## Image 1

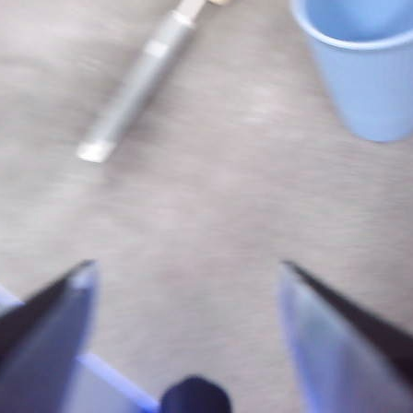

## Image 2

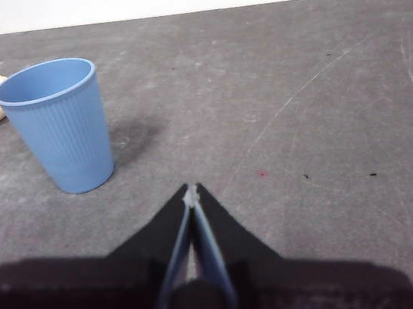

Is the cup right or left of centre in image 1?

Right.

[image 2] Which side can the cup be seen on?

Left.

